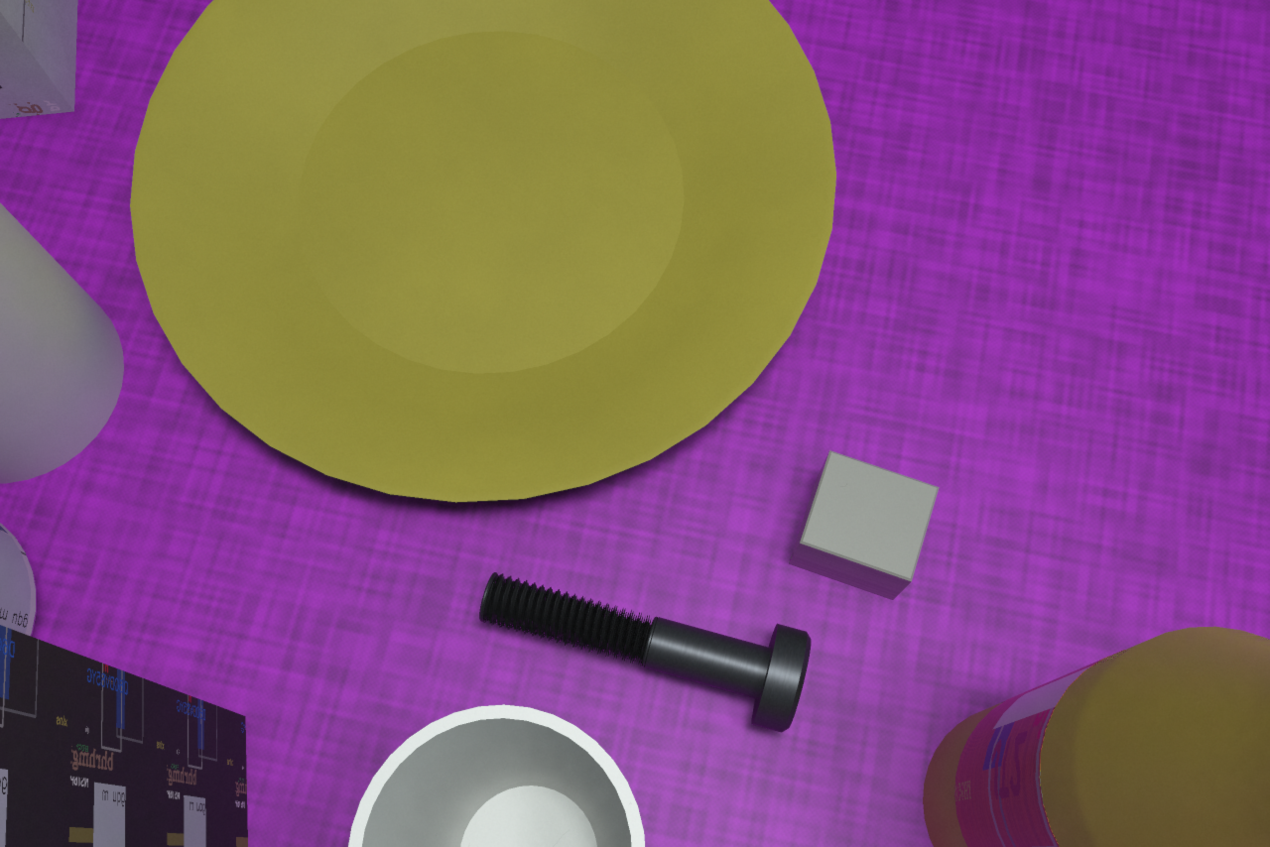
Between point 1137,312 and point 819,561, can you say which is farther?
point 1137,312

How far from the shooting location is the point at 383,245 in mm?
434

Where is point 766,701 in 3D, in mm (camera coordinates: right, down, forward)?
(37, 79, 361)

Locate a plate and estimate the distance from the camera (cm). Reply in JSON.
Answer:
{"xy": [481, 228], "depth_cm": 43.6}

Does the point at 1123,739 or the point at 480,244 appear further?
the point at 480,244

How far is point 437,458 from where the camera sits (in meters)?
0.393

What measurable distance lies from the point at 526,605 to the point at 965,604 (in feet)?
0.452

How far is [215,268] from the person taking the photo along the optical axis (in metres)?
0.418

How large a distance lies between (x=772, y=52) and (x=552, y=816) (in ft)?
0.863

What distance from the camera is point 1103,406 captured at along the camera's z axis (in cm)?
41.9

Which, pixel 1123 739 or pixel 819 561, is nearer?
pixel 1123 739

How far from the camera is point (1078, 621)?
15.59 inches

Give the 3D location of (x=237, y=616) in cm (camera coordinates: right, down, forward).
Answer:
(-12.4, 6.0, 39.6)

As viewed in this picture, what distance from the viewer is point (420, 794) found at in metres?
0.315

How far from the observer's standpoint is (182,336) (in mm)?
401

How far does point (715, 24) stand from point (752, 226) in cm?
7.9

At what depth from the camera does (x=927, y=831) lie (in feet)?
1.232

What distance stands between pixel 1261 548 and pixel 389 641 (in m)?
0.278
